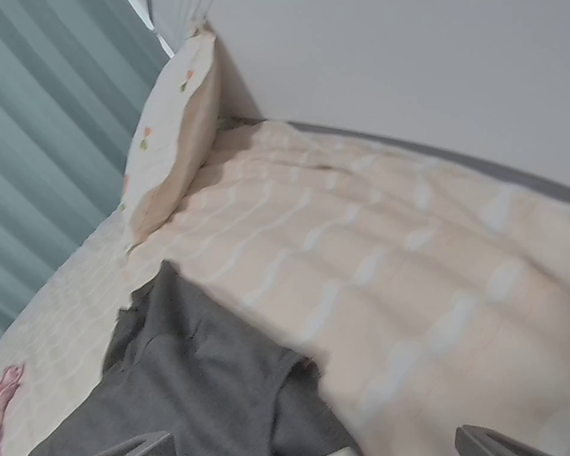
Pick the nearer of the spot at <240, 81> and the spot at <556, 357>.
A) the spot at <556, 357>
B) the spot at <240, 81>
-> A
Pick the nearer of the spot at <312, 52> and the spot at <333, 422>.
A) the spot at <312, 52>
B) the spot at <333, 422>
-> B
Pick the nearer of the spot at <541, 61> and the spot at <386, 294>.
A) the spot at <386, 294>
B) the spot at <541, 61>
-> B
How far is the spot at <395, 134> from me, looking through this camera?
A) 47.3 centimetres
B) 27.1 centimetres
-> B
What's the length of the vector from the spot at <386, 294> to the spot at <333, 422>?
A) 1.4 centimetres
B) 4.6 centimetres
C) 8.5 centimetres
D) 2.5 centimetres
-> C
